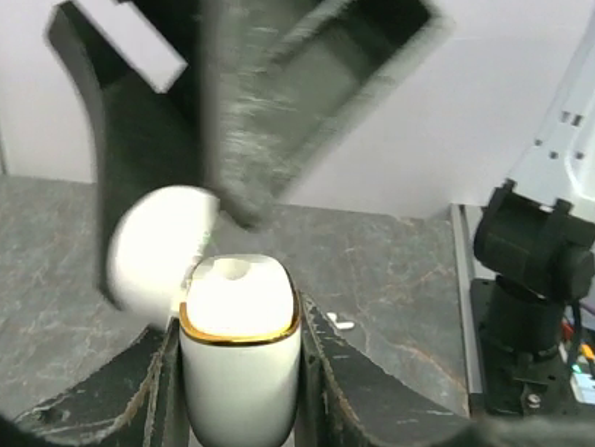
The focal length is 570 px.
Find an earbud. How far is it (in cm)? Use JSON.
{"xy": [238, 313], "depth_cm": 10.1}
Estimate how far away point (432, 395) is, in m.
0.47
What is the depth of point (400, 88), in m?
0.74
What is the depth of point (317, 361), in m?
0.10
